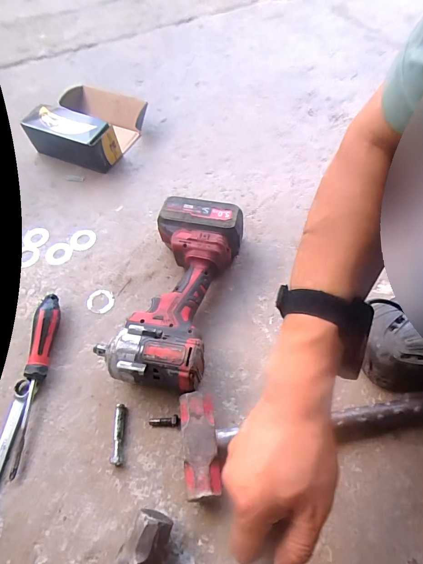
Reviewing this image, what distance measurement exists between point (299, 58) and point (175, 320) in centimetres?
72.6

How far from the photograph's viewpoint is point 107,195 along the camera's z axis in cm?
63.1

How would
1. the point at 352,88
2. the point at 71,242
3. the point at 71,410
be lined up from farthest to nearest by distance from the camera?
the point at 352,88, the point at 71,242, the point at 71,410

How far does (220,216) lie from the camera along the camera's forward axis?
0.492m

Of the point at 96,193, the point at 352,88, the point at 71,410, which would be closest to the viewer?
the point at 71,410

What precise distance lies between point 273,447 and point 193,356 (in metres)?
0.167

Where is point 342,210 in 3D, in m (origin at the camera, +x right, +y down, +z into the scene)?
(0.104, -0.057, 0.278)

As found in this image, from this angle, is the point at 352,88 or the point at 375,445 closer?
the point at 375,445

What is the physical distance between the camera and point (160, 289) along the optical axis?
0.530m

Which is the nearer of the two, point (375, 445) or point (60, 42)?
point (375, 445)

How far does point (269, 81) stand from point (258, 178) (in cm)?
30.1

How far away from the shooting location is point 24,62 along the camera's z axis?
881 millimetres

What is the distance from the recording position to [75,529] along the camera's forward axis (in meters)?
0.382

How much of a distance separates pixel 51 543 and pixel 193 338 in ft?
0.872

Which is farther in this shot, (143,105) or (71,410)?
(143,105)

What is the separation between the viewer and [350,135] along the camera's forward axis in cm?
28.2

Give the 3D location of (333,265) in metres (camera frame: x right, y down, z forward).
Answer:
(0.097, -0.013, 0.278)

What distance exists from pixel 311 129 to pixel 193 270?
413 mm

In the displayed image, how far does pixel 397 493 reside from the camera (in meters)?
0.383

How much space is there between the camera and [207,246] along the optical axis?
1.569ft

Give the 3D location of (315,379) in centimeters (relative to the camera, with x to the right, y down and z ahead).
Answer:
(7.7, 7.2, 26.1)

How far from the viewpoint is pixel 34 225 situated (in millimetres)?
606

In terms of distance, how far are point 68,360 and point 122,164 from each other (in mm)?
392
